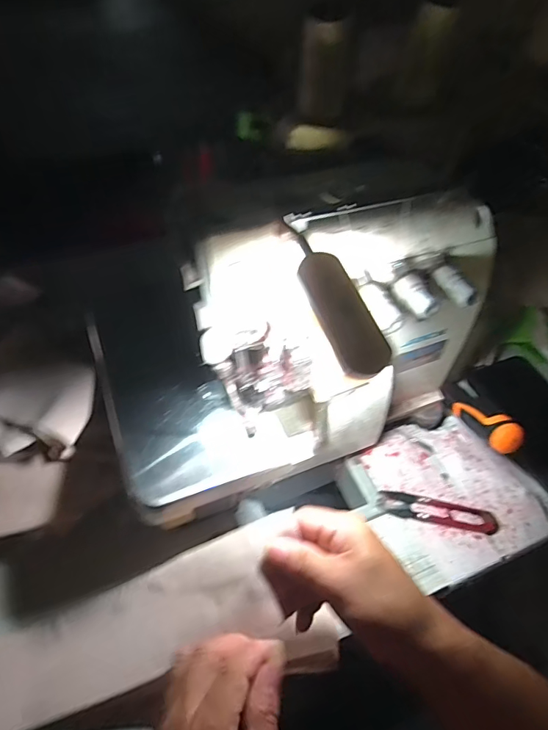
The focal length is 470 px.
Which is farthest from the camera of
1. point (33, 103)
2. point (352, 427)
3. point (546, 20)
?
point (33, 103)

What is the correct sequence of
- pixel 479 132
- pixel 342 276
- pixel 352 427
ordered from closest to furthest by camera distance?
pixel 342 276 → pixel 352 427 → pixel 479 132

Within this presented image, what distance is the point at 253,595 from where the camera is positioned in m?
0.303

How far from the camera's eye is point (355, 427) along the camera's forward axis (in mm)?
410

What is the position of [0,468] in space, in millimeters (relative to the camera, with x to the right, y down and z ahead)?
(-209, 79, 358)

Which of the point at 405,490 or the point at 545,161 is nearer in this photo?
the point at 405,490

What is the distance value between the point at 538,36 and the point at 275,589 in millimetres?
598

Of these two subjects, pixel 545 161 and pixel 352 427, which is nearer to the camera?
pixel 352 427

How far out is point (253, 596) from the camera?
0.302 meters

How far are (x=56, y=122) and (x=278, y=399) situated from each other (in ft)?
4.375

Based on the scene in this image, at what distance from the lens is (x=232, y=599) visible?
0.310 metres

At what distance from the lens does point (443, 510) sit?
42.7cm

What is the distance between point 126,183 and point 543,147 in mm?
1174

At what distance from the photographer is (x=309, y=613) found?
0.311 metres

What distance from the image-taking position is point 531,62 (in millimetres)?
510

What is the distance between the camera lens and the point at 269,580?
302mm

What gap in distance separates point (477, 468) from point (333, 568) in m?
0.229

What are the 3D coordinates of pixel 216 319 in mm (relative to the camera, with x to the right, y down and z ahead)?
(-37, -29, 298)

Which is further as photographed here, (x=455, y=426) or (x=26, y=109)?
(x=26, y=109)

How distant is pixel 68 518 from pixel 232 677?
0.187 m

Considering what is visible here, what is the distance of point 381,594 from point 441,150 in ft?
2.041

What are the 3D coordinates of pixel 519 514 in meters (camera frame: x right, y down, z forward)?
(0.224, 0.136, 0.426)

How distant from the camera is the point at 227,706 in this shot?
241 mm
